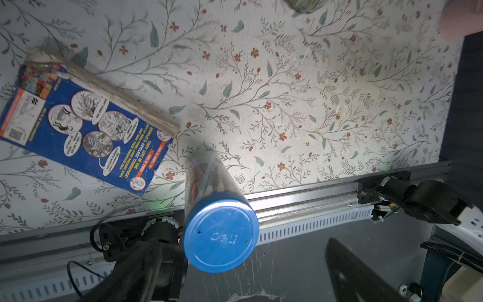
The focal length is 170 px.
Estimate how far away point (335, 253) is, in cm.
8.5
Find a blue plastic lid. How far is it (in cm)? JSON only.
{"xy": [221, 235], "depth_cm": 13.9}
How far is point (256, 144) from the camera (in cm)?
35.9
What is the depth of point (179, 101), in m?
0.301
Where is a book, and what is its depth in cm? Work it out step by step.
Location: (86, 125)
Edges: (72, 168), (106, 83)
Size in the image = √((106 − 72)² + (168 − 83)²) = 92 px
Actual size ≈ 12.9 cm
Distance = focal length × actual size ÷ size in the image = 170 × 12.9 ÷ 92 = 23.8 cm
